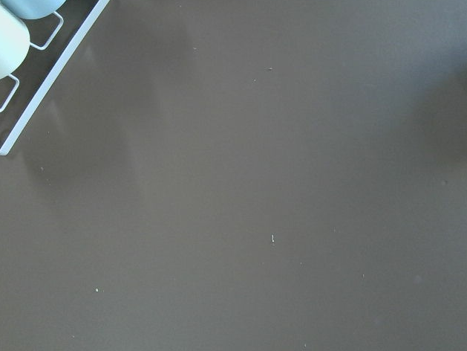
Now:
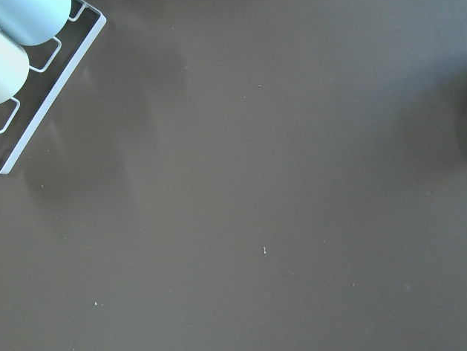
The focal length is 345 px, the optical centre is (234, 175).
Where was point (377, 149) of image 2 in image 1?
[391, 137]
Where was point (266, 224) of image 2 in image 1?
[274, 212]
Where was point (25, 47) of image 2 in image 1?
[26, 21]
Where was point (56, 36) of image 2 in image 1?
[57, 11]
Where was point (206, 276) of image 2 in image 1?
[211, 264]
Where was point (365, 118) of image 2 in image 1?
[379, 104]
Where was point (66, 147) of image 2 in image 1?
[67, 129]
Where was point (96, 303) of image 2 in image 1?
[97, 290]
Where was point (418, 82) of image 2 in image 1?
[435, 68]
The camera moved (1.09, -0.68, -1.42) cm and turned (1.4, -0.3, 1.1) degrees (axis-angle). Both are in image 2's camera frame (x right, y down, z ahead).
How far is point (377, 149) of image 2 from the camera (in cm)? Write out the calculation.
Same point in image 1: (391, 137)
Lens distortion: small
Without the rotation = (391, 137) rotated by (-1.4, 0.3, -1.1) degrees = (392, 142)
Parallax in x = 392 − 377 = 15 px
Pixels from centre = 392 − 234 = 158 px
Depth = (focal length × move right − pixels from centre × move ahead) ÷ parallax = (345 × 1.09 − 158 × (-1.42)) ÷ 15 = (376.05 − (-224.36)) ÷ 15 = 600.41 ÷ 15 = 40.0 cm
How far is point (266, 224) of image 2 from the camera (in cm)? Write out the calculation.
Same point in image 1: (274, 212)
Lens distortion: small
Without the rotation = (274, 212) rotated by (-1.4, 0.3, -1.1) degrees = (277, 220)
Parallax in x = 277 − 266 = 11 px
Pixels from centre = 277 − 234 = 43 px
Depth = (focal length × move right − pixels from centre × move ahead) ÷ parallax = (345 × 1.09 − 43 × (-1.42)) ÷ 11 = (376.05 − (-61.06)) ÷ 11 = 437.11 ÷ 11 = 39.7 cm
